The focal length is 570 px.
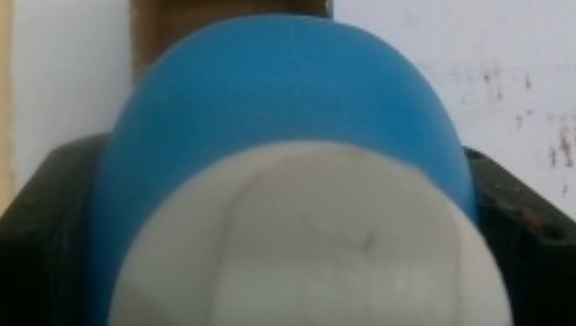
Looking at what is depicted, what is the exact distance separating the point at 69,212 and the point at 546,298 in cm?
6.4

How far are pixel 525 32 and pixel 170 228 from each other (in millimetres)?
458

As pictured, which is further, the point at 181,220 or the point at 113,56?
the point at 113,56

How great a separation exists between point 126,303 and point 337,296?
0.02 metres

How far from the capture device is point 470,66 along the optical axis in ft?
1.50

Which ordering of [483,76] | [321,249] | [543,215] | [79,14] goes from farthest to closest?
[483,76] → [79,14] → [543,215] → [321,249]

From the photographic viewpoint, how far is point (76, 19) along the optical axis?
16.89 inches

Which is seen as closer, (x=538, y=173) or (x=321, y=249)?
(x=321, y=249)

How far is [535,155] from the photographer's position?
464 mm

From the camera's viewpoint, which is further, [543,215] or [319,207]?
[543,215]

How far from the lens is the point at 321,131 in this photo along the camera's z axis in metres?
0.07

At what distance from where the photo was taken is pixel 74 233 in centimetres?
7.6

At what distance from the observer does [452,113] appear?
1.500ft

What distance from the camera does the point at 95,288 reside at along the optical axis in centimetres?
7.8

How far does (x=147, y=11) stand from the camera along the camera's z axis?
318 millimetres

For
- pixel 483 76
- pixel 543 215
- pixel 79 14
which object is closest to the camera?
pixel 543 215

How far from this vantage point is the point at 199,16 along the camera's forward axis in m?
0.43

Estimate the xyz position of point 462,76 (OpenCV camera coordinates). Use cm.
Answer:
(13.3, -6.7, 45.7)

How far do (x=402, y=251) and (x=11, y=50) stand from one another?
1.493 ft

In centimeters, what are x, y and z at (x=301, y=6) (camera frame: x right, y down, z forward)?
(0.8, -10.3, 37.2)

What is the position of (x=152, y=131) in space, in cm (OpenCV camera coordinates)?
(-1.9, -0.4, 7.6)
